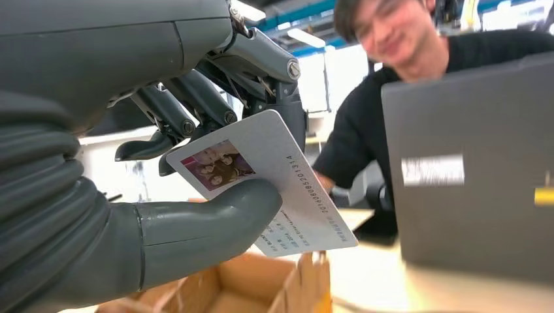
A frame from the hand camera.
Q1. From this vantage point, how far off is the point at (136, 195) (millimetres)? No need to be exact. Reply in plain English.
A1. Estimated at 928mm.

